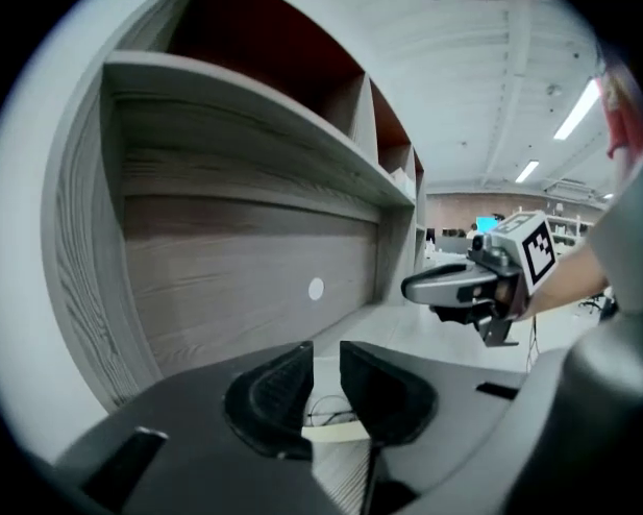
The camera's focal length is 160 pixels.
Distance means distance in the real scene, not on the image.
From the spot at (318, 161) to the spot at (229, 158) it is 12.6 centimeters.
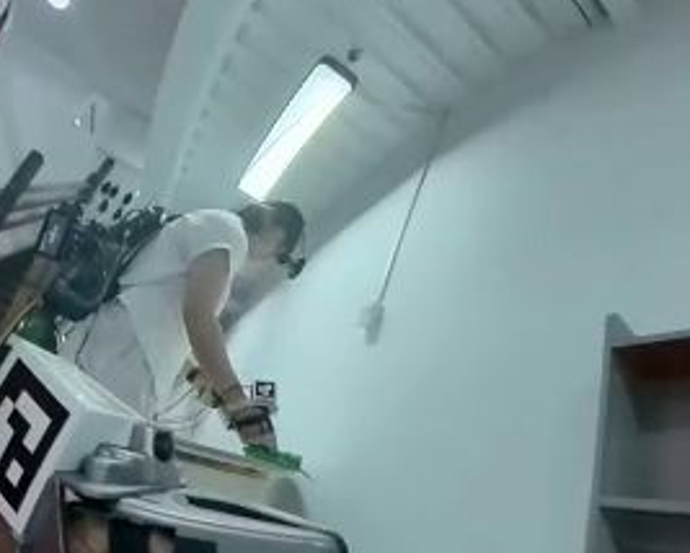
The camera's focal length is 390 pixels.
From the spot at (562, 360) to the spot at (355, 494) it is 75.5 centimeters.
